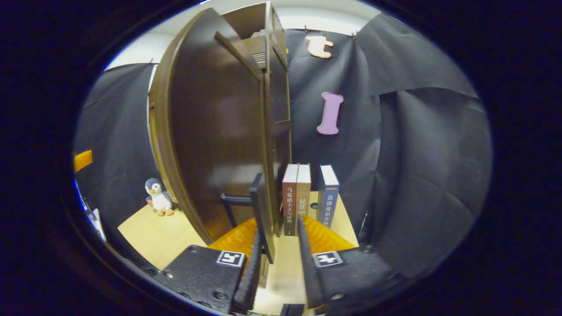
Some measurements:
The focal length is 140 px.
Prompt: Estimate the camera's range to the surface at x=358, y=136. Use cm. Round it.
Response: 82

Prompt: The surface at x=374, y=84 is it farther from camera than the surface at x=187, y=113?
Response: Yep.

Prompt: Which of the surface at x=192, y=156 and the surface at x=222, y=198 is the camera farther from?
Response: surface at x=222, y=198

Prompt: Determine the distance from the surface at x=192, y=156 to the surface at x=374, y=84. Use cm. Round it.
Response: 100

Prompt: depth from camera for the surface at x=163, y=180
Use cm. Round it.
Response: 50

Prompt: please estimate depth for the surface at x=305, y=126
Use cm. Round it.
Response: 85

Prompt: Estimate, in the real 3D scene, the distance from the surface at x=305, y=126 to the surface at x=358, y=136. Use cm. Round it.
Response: 36

